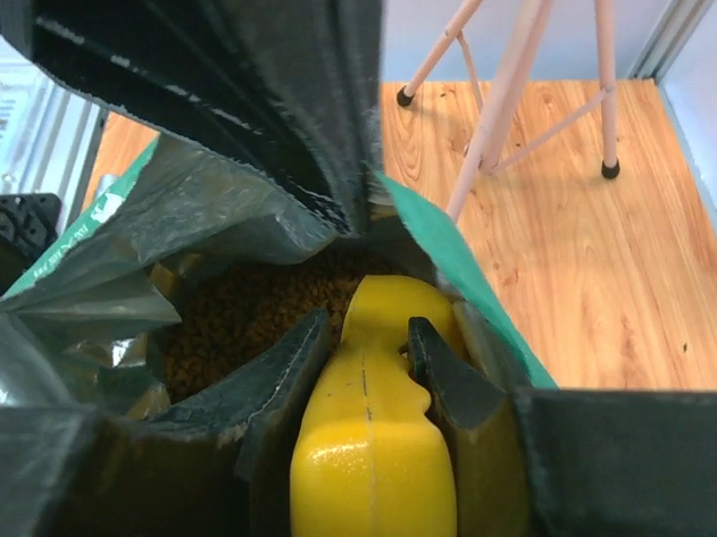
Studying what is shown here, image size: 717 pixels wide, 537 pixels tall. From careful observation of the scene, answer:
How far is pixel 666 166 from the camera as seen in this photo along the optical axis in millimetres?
563

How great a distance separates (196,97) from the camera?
9.5 cm

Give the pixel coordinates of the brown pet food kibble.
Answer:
(253, 309)

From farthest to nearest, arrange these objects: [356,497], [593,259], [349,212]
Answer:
[593,259] > [349,212] > [356,497]

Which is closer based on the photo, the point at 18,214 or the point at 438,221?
the point at 438,221

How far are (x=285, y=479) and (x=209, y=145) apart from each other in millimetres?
77

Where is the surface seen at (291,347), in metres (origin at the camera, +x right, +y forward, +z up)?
(-0.015, 0.114, -0.018)

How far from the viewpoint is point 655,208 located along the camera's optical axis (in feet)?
1.760

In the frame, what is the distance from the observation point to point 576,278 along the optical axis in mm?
499

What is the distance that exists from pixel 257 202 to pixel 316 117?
108 mm

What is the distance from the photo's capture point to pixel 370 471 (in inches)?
2.48

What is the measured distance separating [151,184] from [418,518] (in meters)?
0.150

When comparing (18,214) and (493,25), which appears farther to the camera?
(493,25)

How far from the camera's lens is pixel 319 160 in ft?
0.321

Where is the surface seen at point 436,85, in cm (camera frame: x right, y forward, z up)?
(10.3, 63.0, 23.9)

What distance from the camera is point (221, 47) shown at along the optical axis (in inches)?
3.42

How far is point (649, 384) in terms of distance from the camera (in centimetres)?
44.7

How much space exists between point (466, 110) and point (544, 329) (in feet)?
0.976
